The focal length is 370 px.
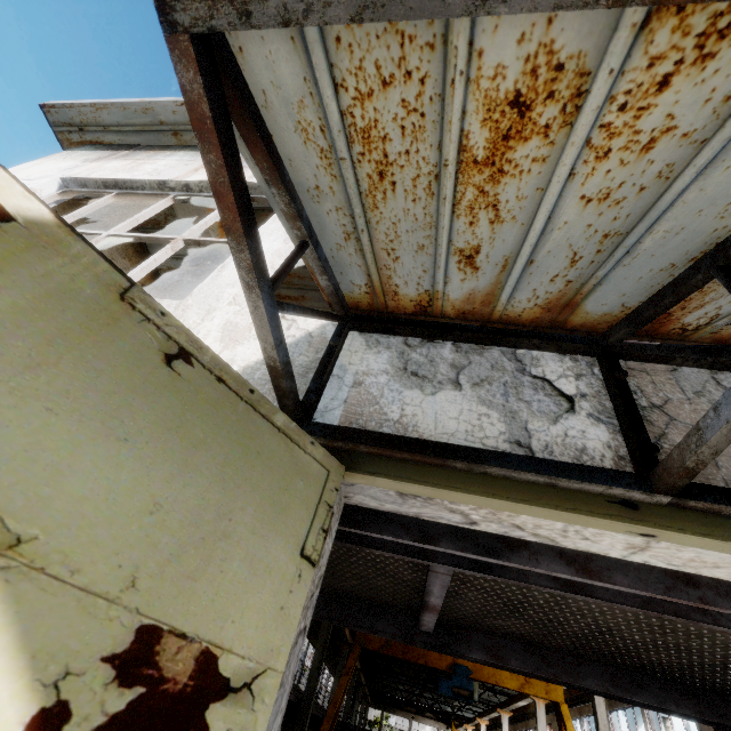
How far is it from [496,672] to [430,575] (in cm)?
1986

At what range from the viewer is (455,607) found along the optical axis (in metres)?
2.82

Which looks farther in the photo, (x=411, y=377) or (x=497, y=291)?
(x=411, y=377)

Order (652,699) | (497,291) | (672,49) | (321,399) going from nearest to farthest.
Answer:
(672,49) < (497,291) < (321,399) < (652,699)

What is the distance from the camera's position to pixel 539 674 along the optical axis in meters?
2.93

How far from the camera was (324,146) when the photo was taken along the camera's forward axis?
1092 millimetres

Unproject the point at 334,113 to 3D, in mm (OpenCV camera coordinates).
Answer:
(-84, -676, 980)

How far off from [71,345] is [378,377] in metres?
1.34

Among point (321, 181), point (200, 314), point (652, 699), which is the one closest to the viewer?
point (321, 181)

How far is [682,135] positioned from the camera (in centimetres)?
88

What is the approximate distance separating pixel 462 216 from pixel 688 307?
115 centimetres

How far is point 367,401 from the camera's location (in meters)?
1.85

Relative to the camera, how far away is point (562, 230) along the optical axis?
126 cm

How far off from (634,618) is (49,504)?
297 centimetres

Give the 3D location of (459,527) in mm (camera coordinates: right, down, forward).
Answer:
(465, 797, 1802)

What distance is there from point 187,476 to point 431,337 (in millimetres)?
1537

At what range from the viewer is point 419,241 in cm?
146

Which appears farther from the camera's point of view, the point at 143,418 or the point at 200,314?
the point at 200,314

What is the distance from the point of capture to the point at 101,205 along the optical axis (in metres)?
4.86

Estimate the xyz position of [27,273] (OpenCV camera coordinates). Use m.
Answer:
(-0.81, -0.22, 0.88)

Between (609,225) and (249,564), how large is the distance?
156cm

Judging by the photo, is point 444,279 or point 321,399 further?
point 321,399

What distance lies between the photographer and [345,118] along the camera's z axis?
0.99 meters
